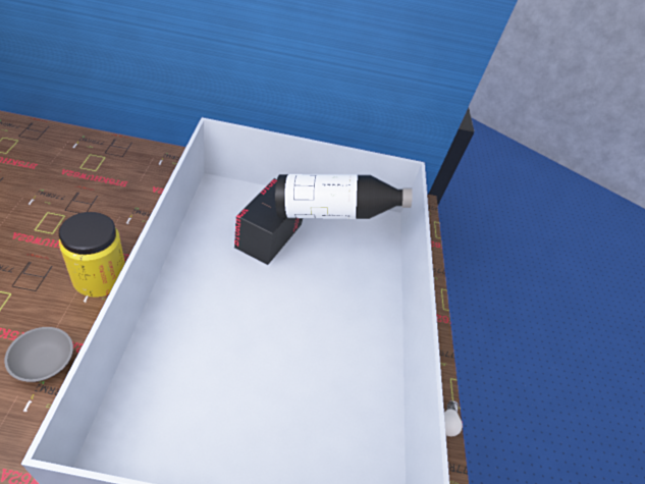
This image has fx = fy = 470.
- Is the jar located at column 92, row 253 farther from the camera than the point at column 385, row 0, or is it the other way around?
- the point at column 385, row 0
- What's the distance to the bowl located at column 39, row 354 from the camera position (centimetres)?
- 58.4cm
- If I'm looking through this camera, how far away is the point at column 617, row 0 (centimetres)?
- 235.2cm
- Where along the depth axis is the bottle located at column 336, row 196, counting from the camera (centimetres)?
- 68.6cm
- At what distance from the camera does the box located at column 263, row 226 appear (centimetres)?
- 72.0cm
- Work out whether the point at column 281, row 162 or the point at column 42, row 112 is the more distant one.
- the point at column 42, row 112
